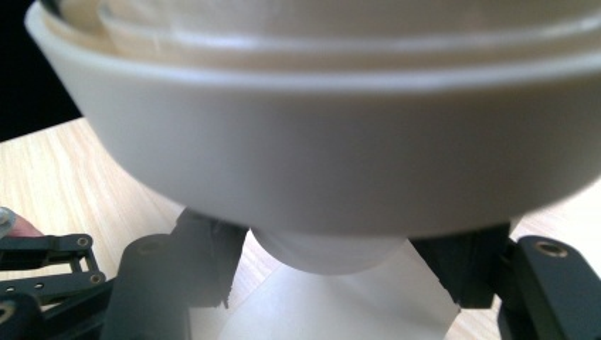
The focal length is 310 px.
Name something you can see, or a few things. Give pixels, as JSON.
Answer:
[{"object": "lowest cup", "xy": [326, 251]}]

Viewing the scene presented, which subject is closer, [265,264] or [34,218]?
[265,264]

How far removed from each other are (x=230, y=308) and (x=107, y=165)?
222 mm

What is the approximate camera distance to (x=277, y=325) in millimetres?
181

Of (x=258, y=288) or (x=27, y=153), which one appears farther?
(x=27, y=153)

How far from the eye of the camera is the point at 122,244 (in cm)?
24.1

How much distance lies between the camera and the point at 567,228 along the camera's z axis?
0.246 m

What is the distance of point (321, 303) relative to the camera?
19.0 cm

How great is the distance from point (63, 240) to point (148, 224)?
9.4 centimetres

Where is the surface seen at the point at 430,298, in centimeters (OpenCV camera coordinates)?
(7.6, 7.5, 17.8)

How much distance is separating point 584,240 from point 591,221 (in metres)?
0.027

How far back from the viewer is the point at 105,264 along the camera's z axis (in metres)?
0.227

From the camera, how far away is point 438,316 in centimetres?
17.2

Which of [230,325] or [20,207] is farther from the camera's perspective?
[20,207]

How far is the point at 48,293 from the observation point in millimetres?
150

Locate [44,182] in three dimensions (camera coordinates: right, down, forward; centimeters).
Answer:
(-25.0, 1.2, 29.9)

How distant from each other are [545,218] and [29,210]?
0.442 meters

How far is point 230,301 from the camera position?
0.203 m
